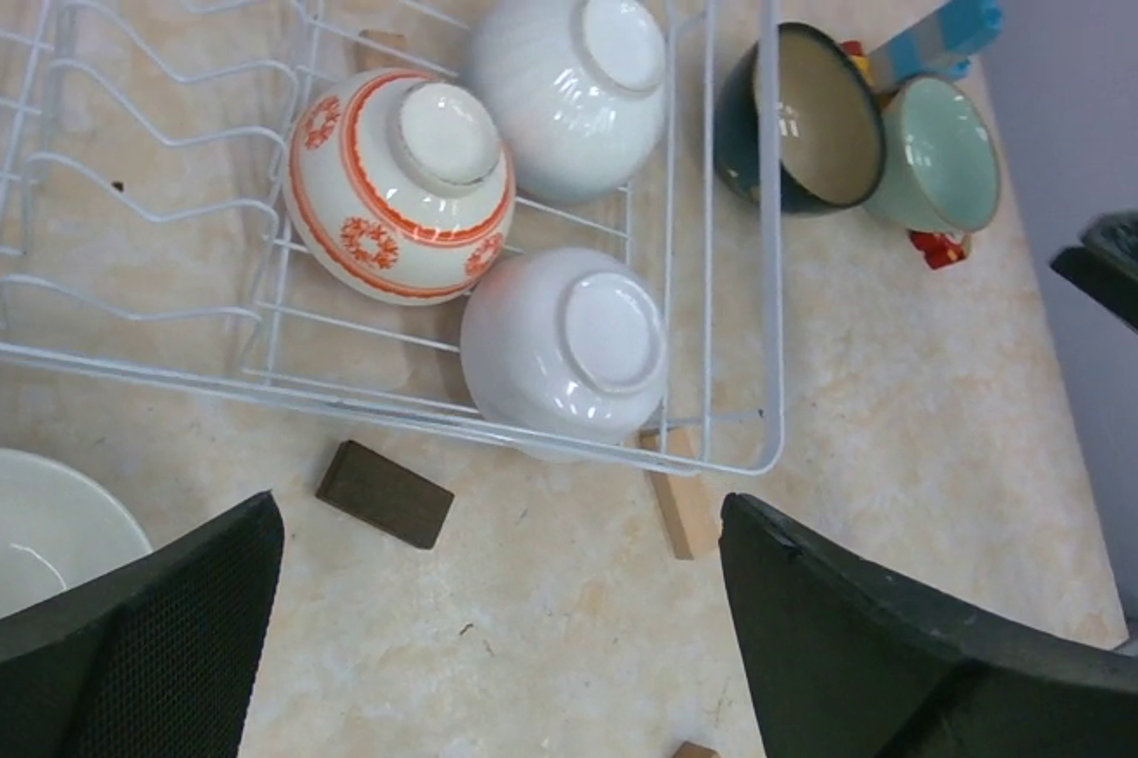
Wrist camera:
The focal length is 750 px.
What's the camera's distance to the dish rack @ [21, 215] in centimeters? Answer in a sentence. The dish rack @ [21, 215] sits about 31.3cm away.
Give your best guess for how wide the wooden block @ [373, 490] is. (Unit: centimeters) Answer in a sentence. It's about 3.0cm across.
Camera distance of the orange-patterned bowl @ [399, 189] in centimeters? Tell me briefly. Depth: 31.4cm.
